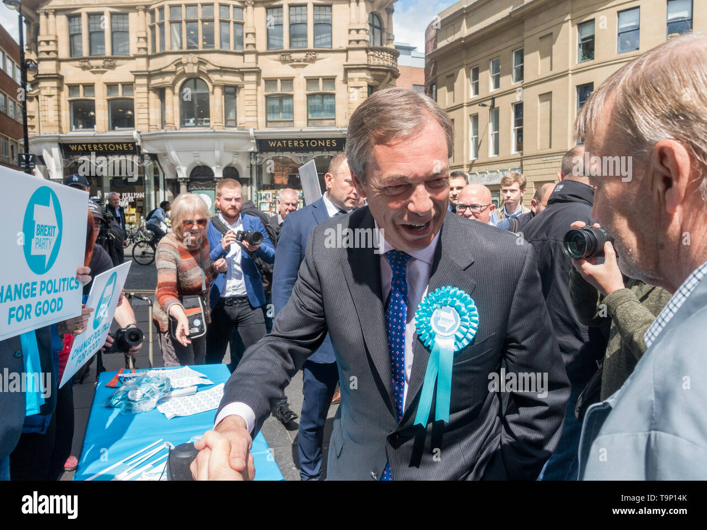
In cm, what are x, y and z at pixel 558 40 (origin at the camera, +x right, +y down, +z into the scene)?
(882, -964, 1994)

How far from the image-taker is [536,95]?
20.8 metres

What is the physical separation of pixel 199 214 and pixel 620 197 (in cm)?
337

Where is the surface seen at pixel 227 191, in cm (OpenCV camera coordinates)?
(-119, -69, 437)

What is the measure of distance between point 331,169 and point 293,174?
21067 mm

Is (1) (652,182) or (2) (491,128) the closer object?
(1) (652,182)

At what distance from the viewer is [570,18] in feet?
63.9

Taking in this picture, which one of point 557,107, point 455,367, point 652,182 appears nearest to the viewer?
point 652,182

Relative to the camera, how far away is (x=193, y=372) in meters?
3.08

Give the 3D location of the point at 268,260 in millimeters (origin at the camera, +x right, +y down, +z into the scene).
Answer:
(-790, -38, 4294)

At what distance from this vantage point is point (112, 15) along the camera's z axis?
22.7 meters

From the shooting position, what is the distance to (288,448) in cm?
359

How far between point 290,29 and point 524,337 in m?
25.0

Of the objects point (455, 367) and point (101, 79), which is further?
point (101, 79)

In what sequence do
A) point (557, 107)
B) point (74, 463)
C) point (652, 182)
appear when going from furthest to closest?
point (557, 107) > point (74, 463) > point (652, 182)

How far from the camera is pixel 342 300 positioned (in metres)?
1.50

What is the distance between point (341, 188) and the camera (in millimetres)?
3416

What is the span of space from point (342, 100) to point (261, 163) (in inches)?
204

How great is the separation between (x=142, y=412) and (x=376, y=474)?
1603 millimetres

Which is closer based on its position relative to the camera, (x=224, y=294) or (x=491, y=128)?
(x=224, y=294)

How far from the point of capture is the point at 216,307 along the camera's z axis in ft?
13.7

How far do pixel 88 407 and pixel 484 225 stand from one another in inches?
161

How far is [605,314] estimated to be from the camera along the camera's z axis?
6.90 feet
